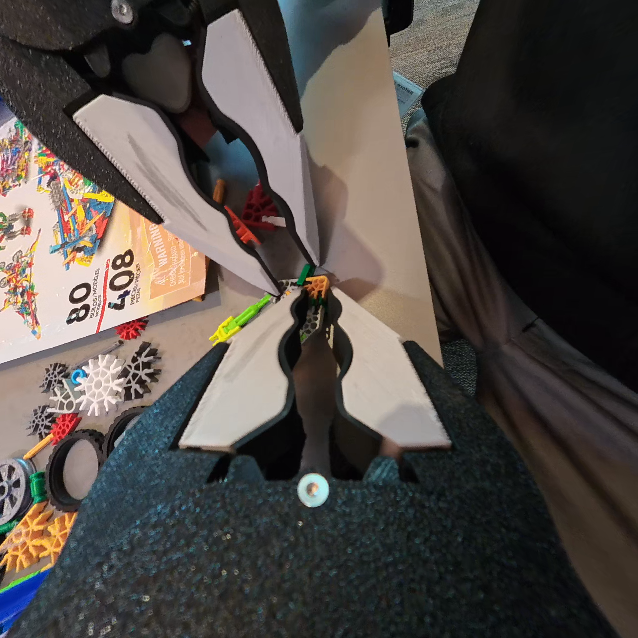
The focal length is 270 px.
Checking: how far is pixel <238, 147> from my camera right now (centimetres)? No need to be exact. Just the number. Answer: 19
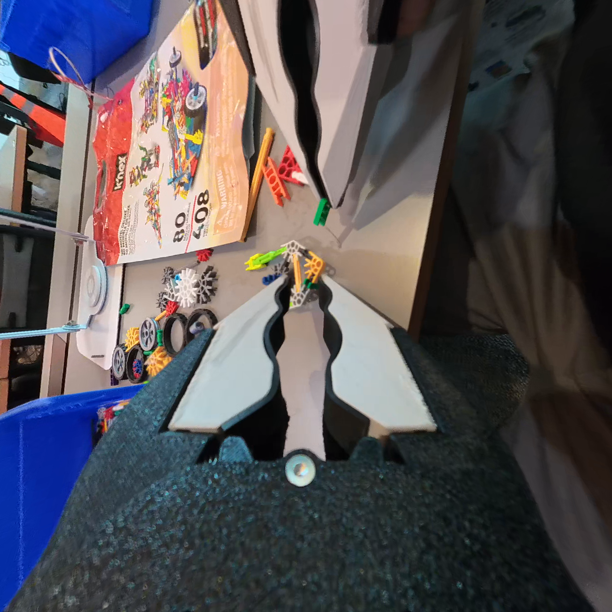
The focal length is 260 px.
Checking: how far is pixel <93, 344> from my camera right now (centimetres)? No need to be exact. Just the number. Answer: 39
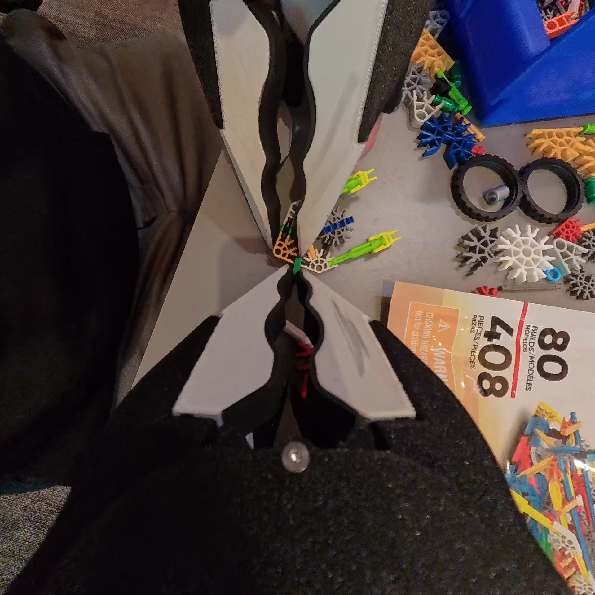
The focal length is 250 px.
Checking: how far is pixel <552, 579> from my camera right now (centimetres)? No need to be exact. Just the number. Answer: 4
